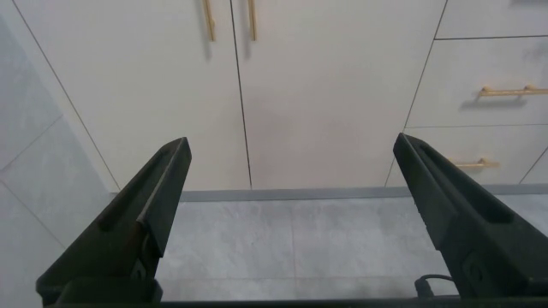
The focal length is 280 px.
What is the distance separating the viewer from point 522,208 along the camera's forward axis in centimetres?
92.5

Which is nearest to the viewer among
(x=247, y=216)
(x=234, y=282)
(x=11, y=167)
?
(x=11, y=167)

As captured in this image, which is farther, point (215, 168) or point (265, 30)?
point (215, 168)

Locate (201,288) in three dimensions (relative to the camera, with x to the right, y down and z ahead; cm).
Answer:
(-19.1, 35.4, 73.7)

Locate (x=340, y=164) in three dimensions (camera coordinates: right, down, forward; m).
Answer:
(0.198, 0.022, 0.808)

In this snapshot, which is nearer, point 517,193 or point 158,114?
point 158,114

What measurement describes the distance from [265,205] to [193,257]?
0.288 metres

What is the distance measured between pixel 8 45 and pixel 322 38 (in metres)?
0.627

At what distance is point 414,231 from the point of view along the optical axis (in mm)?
866

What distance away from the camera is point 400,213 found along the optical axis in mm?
915

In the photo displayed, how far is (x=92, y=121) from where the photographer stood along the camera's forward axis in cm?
68.8

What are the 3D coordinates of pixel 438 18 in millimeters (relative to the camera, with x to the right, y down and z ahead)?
(336, -281, 550)

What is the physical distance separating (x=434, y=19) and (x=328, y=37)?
215 mm

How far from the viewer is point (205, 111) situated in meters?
0.681

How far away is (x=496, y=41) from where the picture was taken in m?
0.587

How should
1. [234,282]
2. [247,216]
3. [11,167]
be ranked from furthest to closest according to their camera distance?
[247,216] → [234,282] → [11,167]

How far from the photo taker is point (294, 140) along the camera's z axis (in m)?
0.748

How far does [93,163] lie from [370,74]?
77.2cm

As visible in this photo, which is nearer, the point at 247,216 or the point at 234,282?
the point at 234,282

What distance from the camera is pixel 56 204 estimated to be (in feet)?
2.128

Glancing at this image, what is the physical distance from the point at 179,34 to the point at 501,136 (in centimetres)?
87.9

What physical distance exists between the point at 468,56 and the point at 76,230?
1037 mm

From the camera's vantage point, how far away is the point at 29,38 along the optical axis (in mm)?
556
